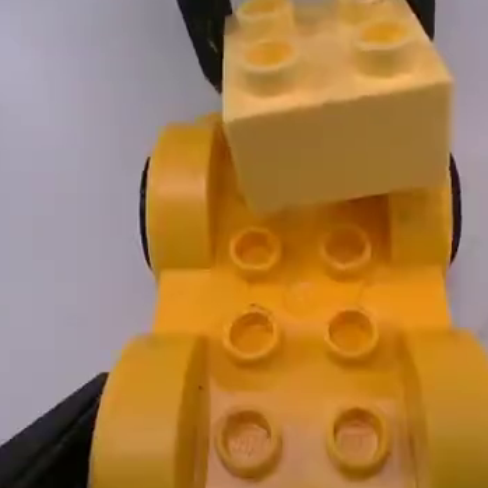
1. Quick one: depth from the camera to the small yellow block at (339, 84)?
The camera is 3.1in from the small yellow block at (339, 84).
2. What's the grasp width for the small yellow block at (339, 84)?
About 1.2in, judging by the image.
